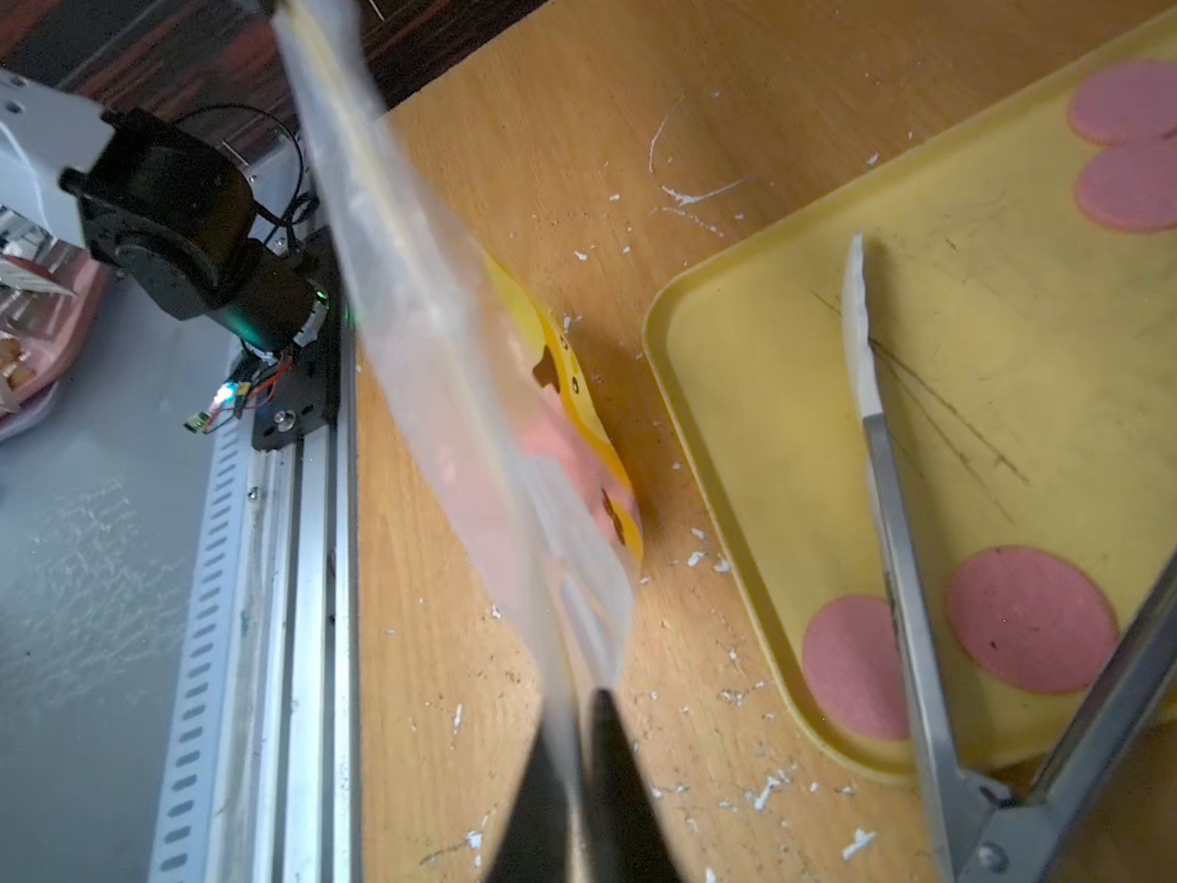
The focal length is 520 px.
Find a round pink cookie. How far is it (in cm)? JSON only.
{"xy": [1030, 614], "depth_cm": 17.1}
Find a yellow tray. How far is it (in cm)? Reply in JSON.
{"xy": [1076, 353], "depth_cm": 19.7}
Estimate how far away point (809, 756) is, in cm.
18.1
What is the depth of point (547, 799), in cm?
7.0
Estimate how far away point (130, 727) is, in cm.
31.8
